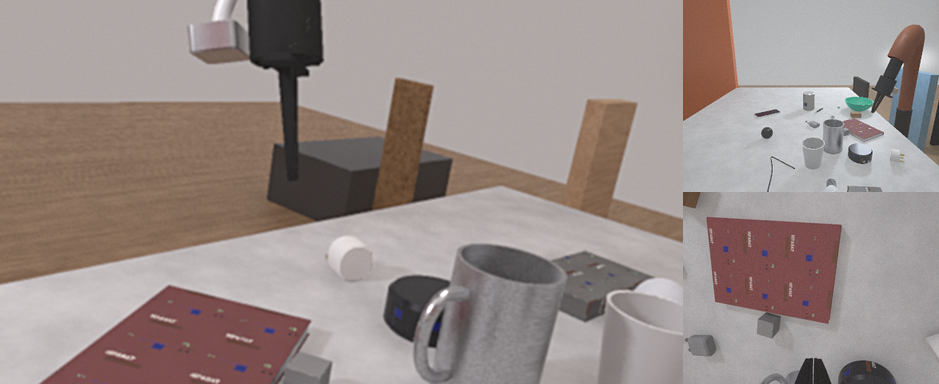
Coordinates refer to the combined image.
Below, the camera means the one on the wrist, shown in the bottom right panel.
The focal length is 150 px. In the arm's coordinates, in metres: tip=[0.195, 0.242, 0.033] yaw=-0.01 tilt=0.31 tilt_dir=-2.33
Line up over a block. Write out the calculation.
Block: at (768, 325)
Where the gripper would land: (833, 299)
Gap right in the image ≈ -0.091 m
Gap up in the image ≈ -0.040 m
Image right, in the arm's axes = (cos(yaw), sin(yaw)) = (cos(-0.01), sin(-0.01)) = (1.000, -0.010)
Image up, in the arm's axes = (-sin(yaw), cos(yaw)) = (0.010, 1.000)
Move = gap right × image right + gap up × image up = -0.091 × (1.000, -0.010) + (-0.040) × (0.010, 1.000) = (-0.091, -0.039) m
New position = tip + move = (0.195, 0.242) + (-0.091, -0.039) = (0.104, 0.203) m
Length of the move = √((-0.091)² + (-0.039)²) = 0.099 m
Lined up before the move (within 0.02 m)? 0.099 ≥ 0.02, so no
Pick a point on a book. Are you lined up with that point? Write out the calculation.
Book: at (775, 265)
Where the gripper would land: (833, 299)
Gap right in the image ≈ -0.081 m
Gap up in the image ≈ 0.047 m
Image right, in the arm's axes = (cos(yaw), sin(yaw)) = (cos(-0.01), sin(-0.01)) = (1.000, -0.010)
Image up, in the arm's axes = (-sin(yaw), cos(yaw)) = (0.010, 1.000)
Move = gap right × image right + gap up × image up = -0.081 × (1.000, -0.010) + 0.047 × (0.010, 1.000) = (-0.081, 0.048) m
New position = tip + move = (0.195, 0.242) + (-0.081, 0.048) = (0.114, 0.290) m
Length of the move = √((-0.081)² + 0.048²) = 0.094 m
Lined up (within 0.02 m)? 0.094 ≥ 0.02, so no
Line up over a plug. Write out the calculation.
Plug: at (701, 345)
Where the gripper would land: (833, 299)
Gap right in the image ≈ -0.234 m
Gap up in the image ≈ -0.103 m
Image right, in the arm's axes = (cos(yaw), sin(yaw)) = (cos(-0.01), sin(-0.01)) = (1.000, -0.010)
Image up, in the arm's axes = (-sin(yaw), cos(yaw)) = (0.010, 1.000)
Move = gap right × image right + gap up × image up = -0.234 × (1.000, -0.010) + (-0.103) × (0.010, 1.000) = (-0.235, -0.101) m
New position = tip + move = (0.195, 0.242) + (-0.235, -0.101) = (-0.040, 0.141) m
Length of the move = √((-0.235)² + (-0.101)²) = 0.256 m
Lined up before the move (within 0.02 m)? 0.256 ≥ 0.02, so no
